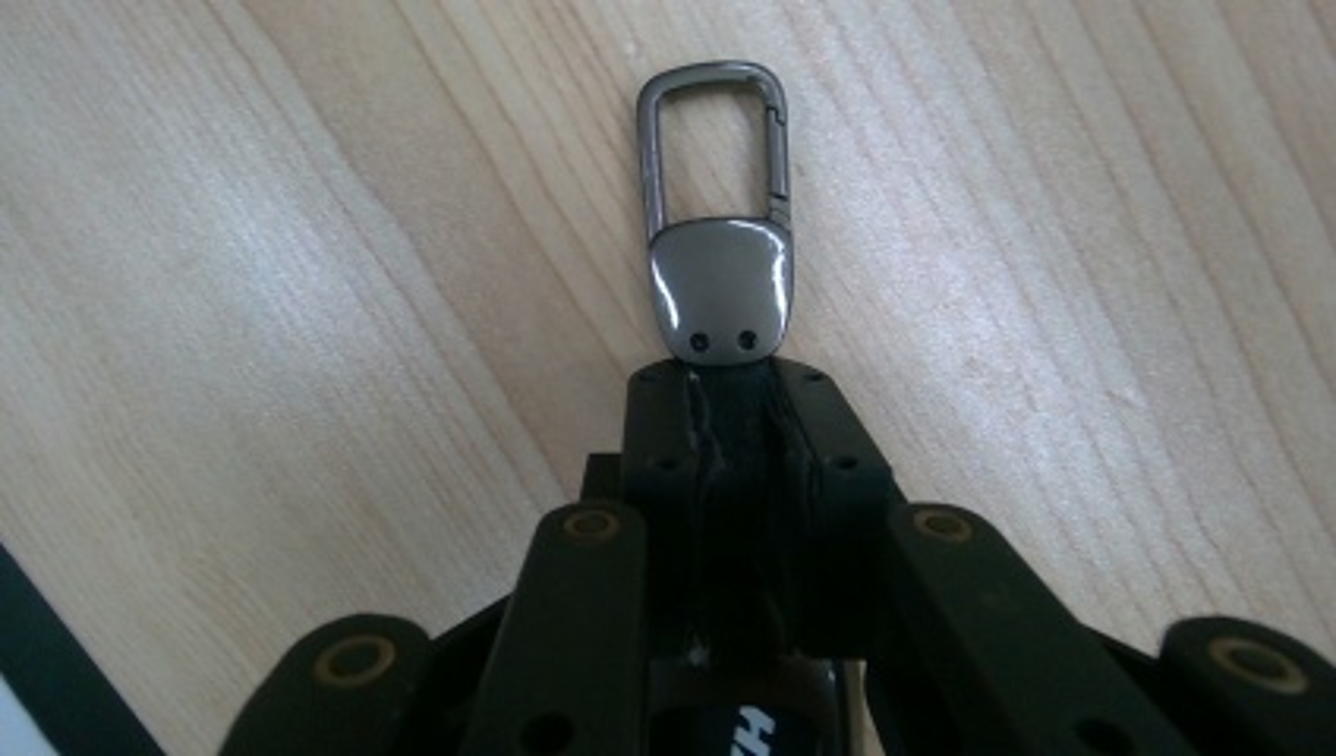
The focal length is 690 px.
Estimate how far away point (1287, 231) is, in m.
0.103
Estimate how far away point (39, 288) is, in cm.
10.9
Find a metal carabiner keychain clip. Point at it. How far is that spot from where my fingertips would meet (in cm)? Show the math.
Where the fingertips would meet: at (721, 417), depth ≈ 11.2 cm
Metal carabiner keychain clip: at (719, 259), depth ≈ 8.3 cm
Ahead = object depth - fingertip depth = 8.3 - 11.2 = -2.9 cm
Right of the fingertips ≈ -0.2 cm
Down from the fingertips ≈ -2.1 cm
Straight-line distance = sqrt(ahead^2 + right^2 + down^2) = sqrt((-2.9)^2 + (-0.2)^2 + (-2.1)^2) = 3.6 cm
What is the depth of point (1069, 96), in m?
0.100
